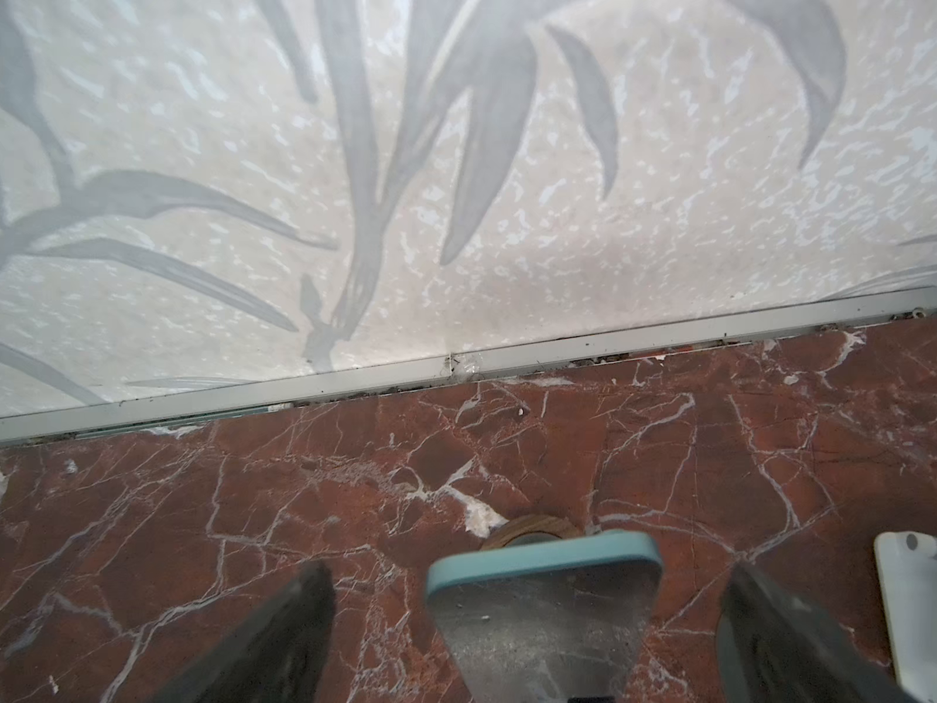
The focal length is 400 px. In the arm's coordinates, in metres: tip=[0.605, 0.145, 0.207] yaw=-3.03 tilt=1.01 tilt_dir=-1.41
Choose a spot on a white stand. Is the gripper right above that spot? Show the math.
White stand: at (926, 608)
Where the gripper would land: (524, 584)
Offset right in the image ≈ 0.234 m
Offset up in the image ≈ -0.006 m
Image right, in the arm's axes = (cos(yaw), sin(yaw)) = (cos(-3.03), sin(-3.03)) = (-0.994, -0.111)
Image up, in the arm's axes = (-sin(yaw), cos(yaw)) = (0.111, -0.994)
Move = offset right × image right + offset up × image up = 0.234 × (-0.994, -0.111) + (-0.006) × (0.111, -0.994) = (-0.233, -0.020) m
Target = tip + move = (0.605, 0.145) + (-0.233, -0.020) = (0.372, 0.125) m
Length of the move = √((-0.233)² + (-0.020)²) = 0.234 m
Lined up (within 0.02 m)? 0.234 ≥ 0.02, so no
